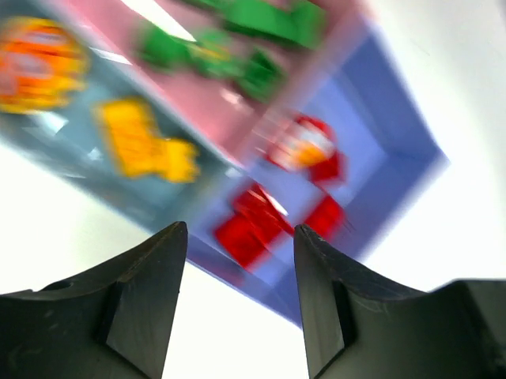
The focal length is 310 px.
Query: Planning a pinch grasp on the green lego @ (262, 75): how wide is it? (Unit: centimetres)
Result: 3.3
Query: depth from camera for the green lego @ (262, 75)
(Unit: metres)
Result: 0.250
